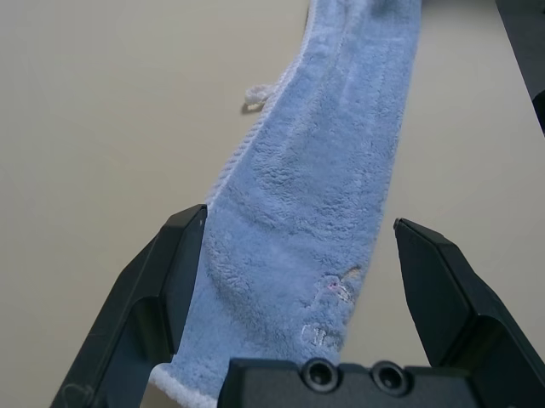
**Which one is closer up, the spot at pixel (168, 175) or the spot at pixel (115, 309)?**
The spot at pixel (115, 309).

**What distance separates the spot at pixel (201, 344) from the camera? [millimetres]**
Roughly 182 millimetres.

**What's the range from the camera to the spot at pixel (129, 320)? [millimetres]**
Roughly 74 millimetres.

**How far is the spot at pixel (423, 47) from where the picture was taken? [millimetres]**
Roughly 315 millimetres.

